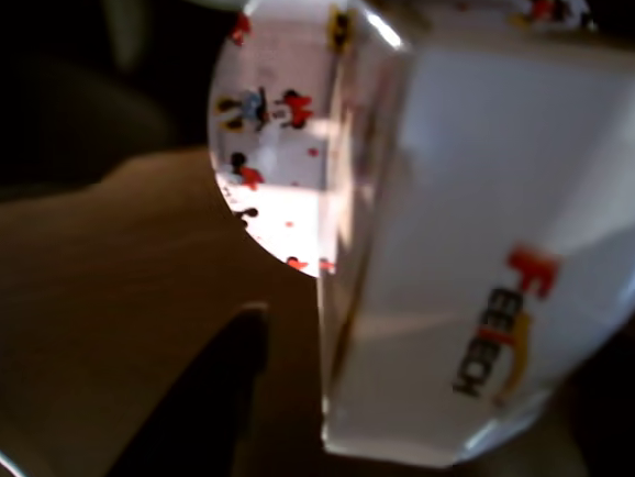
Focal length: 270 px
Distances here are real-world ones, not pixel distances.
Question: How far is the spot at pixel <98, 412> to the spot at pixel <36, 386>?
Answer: 0.036 meters

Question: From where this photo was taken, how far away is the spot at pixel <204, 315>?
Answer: 0.134 meters

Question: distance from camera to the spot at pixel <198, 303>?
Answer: 0.131 meters

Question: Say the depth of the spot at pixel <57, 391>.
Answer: 0.144 meters

